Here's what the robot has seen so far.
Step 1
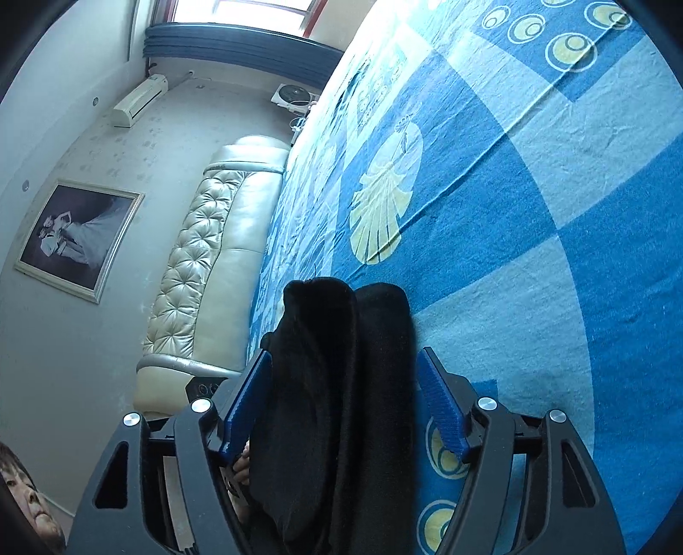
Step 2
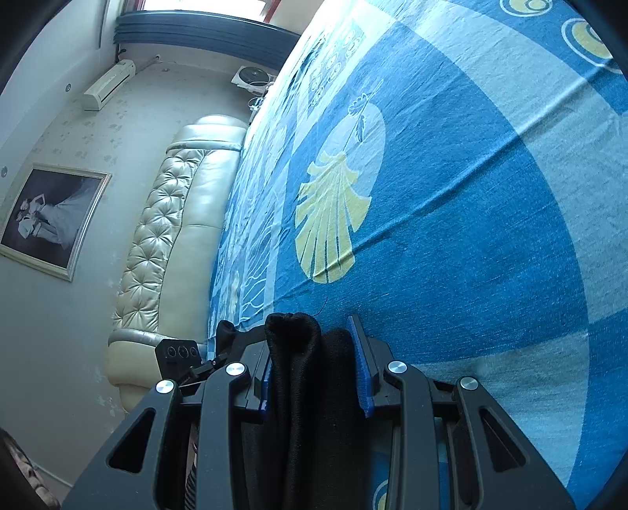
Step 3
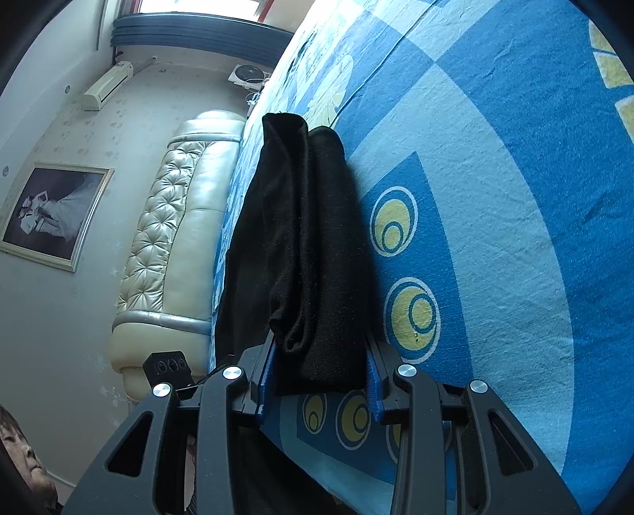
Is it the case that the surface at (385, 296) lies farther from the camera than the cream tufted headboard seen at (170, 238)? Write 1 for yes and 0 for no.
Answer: 0
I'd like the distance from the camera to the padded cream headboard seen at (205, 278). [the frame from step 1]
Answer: 117.2 cm.
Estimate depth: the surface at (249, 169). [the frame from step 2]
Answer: That's 84.8 cm.
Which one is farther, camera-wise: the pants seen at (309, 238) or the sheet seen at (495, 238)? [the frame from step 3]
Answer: the pants
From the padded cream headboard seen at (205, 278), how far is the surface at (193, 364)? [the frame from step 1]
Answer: Roughly 43.4 cm in a straight line.
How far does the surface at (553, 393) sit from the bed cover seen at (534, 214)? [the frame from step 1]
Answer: ~6.8 cm
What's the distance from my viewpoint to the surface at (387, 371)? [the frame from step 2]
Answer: 7.4 cm.
